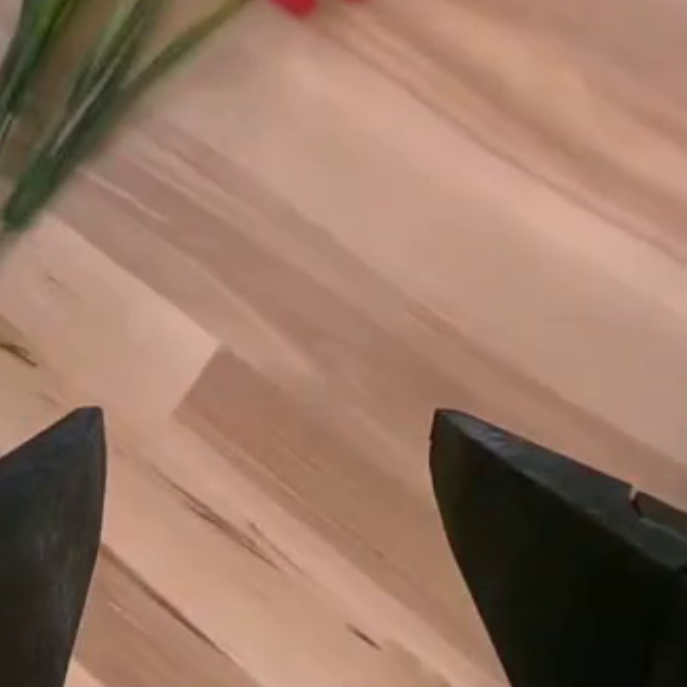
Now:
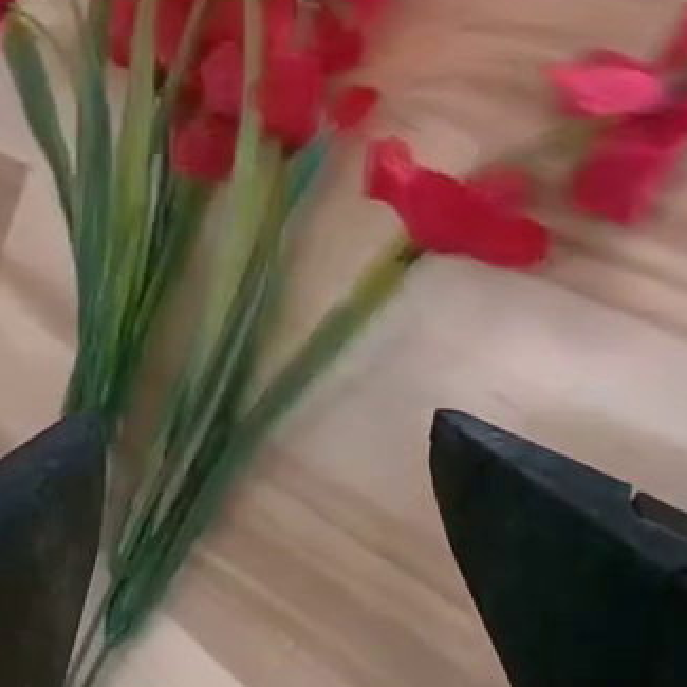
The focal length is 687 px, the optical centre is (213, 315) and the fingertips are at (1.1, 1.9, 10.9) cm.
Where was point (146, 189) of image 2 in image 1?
out of view
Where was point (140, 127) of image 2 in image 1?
out of view
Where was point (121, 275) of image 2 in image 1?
out of view
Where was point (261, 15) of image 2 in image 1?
out of view
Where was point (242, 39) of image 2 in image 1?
out of view
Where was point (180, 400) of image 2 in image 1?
[86, 69]
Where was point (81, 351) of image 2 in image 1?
[9, 41]
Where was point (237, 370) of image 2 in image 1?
[126, 55]
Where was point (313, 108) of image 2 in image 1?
out of view
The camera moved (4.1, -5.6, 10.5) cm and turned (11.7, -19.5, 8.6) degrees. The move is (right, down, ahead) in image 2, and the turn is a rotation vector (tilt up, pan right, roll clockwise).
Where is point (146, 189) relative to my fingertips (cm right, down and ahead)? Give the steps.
Same point in image 1: out of view, so can't triangulate
Estimated depth: about 17.1 cm
Right of the camera = (x - centre x) * depth / focal length = (146 - 213) * 17.1 / 687 = -1.7 cm
Down from the camera = (y - centre y) * depth / focal length = (189 - 315) * 17.1 / 687 = -3.1 cm
Offset = (right, down, depth) - fingertips = (-1.7, -3.1, 17.1) - (1.1, 1.9, 10.9) = (-2.8, -5.0, 6.2) cm
Would the fingertips close on that exact spot? no
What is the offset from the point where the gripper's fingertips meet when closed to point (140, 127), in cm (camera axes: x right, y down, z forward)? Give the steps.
Same point in image 1: out of view, so can't triangulate
Estimated depth: about 16.9 cm
Right of the camera = (x - centre x) * depth / focal length = (140 - 213) * 16.9 / 687 = -1.8 cm
Down from the camera = (y - centre y) * depth / focal length = (127 - 315) * 16.9 / 687 = -4.6 cm
Offset = (right, down, depth) - fingertips = (-1.8, -4.6, 16.9) - (1.1, 1.9, 10.9) = (-2.9, -6.5, 6.0) cm
Would the fingertips close on that exact spot? no
